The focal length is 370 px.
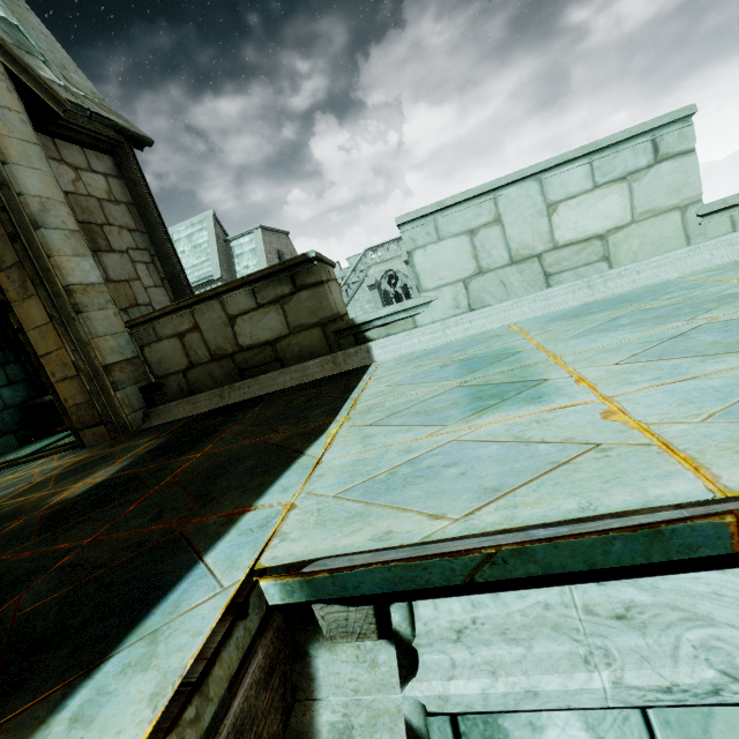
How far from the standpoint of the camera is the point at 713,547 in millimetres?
870

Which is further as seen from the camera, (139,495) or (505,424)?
(139,495)

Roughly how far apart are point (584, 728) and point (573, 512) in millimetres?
551

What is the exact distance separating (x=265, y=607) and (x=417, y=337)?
9.53ft

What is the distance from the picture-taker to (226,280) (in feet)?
100

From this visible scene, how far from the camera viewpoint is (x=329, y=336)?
13.3 ft

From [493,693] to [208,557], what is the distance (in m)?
0.99

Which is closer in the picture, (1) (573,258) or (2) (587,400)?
(2) (587,400)

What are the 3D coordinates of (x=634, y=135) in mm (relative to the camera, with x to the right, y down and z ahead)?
(2223, -1961, 3100)

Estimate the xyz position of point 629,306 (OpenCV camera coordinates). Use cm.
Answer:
(187, -45, 266)

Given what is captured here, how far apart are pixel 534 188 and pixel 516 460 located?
299cm

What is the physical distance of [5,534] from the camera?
2.31m

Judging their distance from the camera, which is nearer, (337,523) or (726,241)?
(337,523)

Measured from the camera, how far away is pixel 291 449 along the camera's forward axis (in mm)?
2086

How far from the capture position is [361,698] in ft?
3.66

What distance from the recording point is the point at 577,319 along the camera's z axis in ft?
9.15

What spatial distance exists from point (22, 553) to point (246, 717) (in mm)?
1741

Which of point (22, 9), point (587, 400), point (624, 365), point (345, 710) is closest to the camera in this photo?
point (345, 710)

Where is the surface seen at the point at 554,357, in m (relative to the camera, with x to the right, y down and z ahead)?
(1.07, -0.07, 2.14)

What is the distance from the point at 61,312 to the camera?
4172 mm

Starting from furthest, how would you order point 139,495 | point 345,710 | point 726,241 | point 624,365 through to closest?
point 726,241 > point 139,495 > point 624,365 > point 345,710

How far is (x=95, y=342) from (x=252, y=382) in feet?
6.31

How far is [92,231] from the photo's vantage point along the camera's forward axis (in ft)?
17.6
